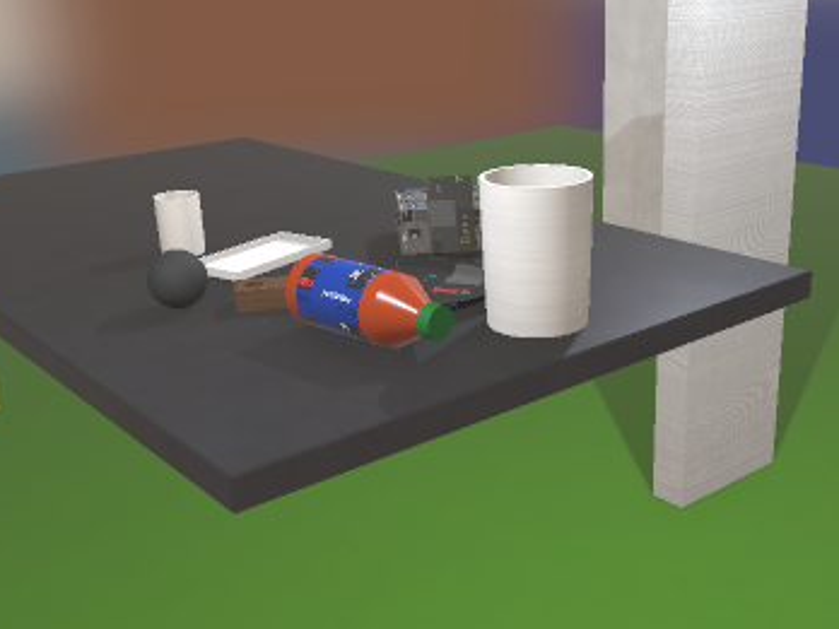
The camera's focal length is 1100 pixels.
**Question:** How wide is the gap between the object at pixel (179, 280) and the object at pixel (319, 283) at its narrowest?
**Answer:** 112mm

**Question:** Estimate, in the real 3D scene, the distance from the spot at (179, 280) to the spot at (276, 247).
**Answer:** 237mm

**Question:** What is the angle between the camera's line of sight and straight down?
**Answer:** 71 degrees

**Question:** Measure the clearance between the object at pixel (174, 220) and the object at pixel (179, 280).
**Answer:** 152mm

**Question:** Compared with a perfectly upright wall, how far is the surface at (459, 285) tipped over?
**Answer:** 87 degrees

